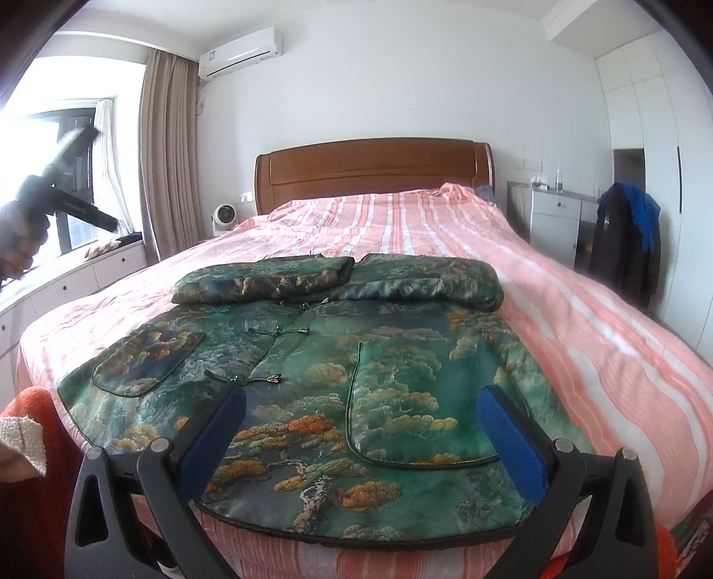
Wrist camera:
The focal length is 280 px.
Query: What's the distance to the point at <256, 521> from the camera position?
Result: 0.11 m
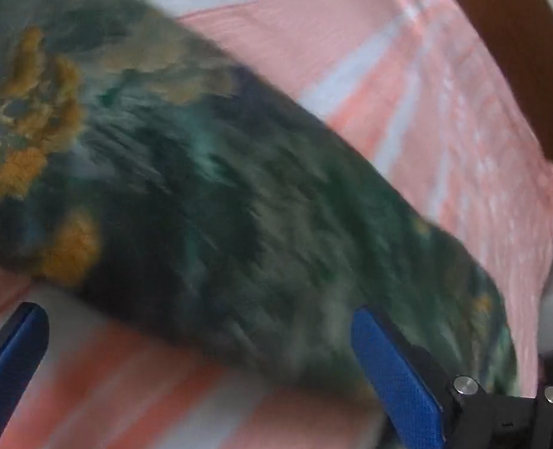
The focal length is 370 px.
Query: What's the distance to the point at <217, 394> from the camera position?
Result: 0.13 m
